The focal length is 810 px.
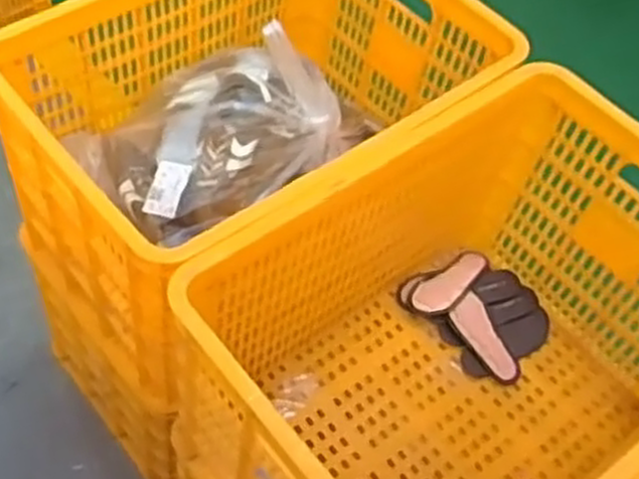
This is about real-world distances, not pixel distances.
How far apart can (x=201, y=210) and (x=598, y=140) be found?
0.515 metres

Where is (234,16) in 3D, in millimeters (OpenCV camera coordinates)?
(-133, -339, 1238)

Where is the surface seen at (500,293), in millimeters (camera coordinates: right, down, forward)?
(273, 84, 1280)

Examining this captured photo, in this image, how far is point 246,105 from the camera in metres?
1.126

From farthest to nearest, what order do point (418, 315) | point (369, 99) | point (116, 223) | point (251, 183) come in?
point (369, 99) > point (418, 315) > point (251, 183) > point (116, 223)

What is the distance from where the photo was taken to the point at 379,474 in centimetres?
110.4

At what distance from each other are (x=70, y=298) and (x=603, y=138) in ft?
2.481

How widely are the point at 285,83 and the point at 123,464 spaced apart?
0.745m

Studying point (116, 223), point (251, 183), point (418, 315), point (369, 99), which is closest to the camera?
point (116, 223)

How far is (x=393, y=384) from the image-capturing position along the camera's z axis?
1188mm

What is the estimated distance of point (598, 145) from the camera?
1.071m

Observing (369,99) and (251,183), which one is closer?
(251,183)

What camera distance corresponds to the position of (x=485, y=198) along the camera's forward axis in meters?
1.217

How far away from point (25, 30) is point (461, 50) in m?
0.595

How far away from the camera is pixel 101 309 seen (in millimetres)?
1093

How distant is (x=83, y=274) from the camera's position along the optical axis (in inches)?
42.79

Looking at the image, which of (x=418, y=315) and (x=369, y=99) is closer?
(x=418, y=315)

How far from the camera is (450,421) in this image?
1.165 m

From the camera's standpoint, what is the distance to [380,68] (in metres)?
1.322

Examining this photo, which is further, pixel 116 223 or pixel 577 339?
pixel 577 339

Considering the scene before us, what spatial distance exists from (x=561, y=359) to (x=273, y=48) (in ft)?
2.055

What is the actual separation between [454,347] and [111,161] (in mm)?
571

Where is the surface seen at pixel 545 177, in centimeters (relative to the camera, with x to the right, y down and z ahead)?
(30.9, -8.5, 117.1)
